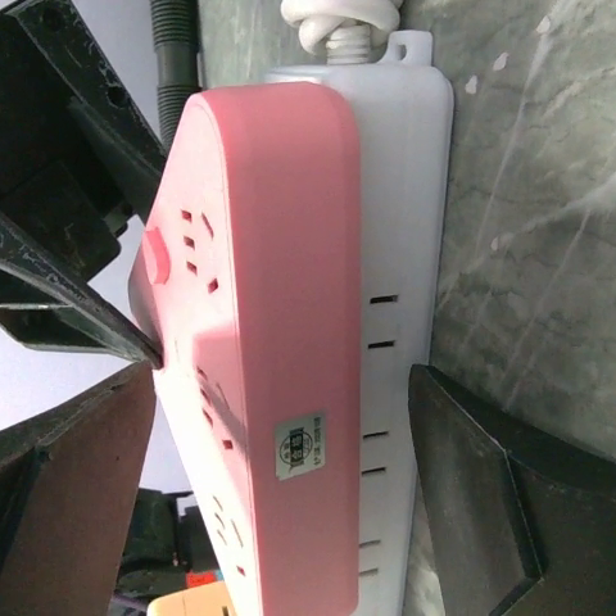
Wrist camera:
**Question:** Estimate where the white power strip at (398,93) is relative to the camera in 3D, returning x, y, z in metres with axes x right, y up, z backward.
**Answer:** [0.020, 0.046, -0.119]

